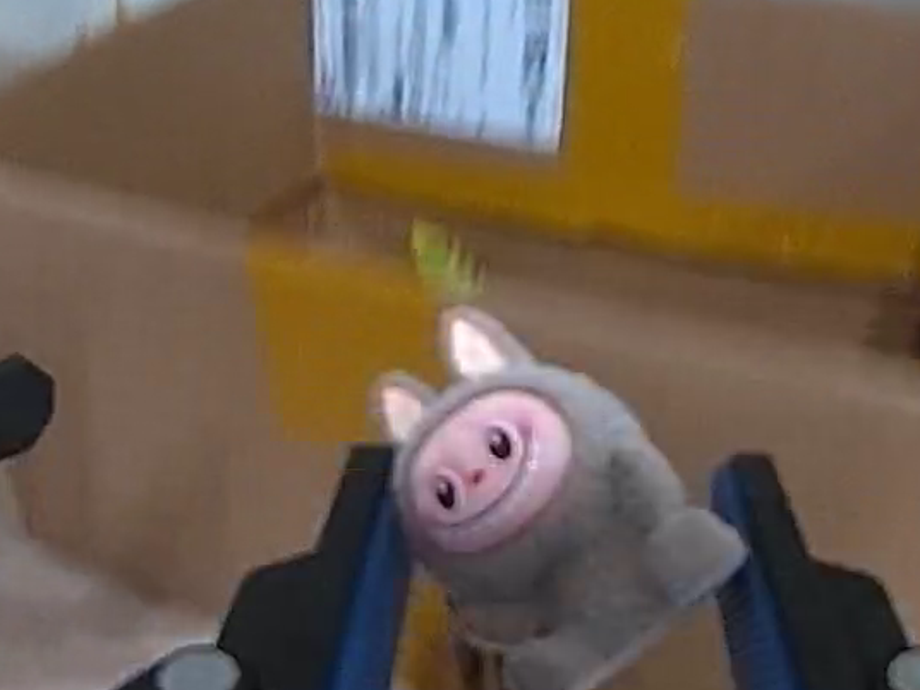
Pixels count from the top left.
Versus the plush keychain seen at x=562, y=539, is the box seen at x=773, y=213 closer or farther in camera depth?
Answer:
Farther
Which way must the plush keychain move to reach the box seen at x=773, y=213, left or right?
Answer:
Right
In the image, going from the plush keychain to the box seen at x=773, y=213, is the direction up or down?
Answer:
Up
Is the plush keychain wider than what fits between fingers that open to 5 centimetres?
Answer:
No
